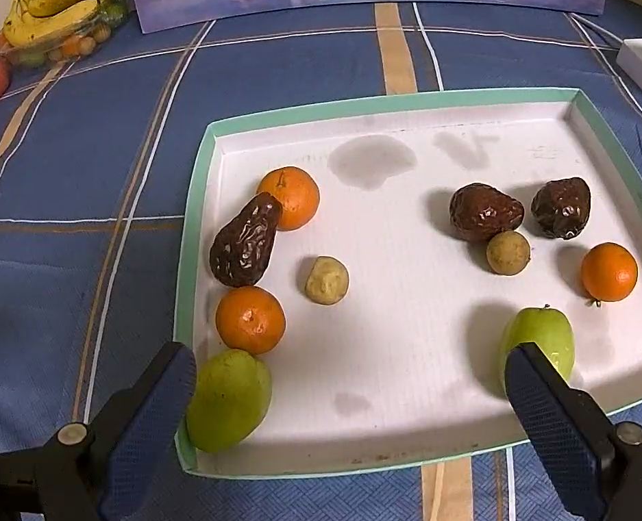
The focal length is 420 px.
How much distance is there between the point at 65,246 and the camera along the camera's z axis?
0.277m

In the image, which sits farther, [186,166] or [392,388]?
[186,166]

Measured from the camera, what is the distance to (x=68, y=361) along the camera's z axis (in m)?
0.230

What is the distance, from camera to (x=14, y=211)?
12.02 inches

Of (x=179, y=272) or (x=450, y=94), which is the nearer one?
(x=179, y=272)

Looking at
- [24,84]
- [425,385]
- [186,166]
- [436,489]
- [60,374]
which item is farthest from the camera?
[24,84]

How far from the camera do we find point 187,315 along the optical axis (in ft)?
0.708

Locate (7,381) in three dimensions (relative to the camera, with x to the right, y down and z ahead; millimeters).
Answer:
(-220, 88, 225)

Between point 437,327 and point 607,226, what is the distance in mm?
140

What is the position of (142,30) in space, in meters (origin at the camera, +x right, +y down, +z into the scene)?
(-0.235, -0.289, 0.445)

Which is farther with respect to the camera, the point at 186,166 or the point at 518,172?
the point at 186,166

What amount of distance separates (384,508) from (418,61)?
333 millimetres

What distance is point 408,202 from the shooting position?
25.8cm

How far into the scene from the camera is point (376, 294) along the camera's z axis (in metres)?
0.230

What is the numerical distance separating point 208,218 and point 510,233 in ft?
0.600

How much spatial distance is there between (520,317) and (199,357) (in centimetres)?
16.5

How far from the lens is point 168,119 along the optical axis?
1.085 feet

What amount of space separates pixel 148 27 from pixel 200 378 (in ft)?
1.459

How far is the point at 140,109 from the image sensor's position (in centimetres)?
34.6

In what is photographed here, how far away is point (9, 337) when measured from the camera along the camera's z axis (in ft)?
0.794

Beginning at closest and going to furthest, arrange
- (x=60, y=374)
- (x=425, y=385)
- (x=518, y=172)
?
(x=425, y=385), (x=60, y=374), (x=518, y=172)

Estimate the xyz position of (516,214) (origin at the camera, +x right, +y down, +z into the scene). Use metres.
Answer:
(0.111, -0.025, 0.219)

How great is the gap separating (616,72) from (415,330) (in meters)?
0.347
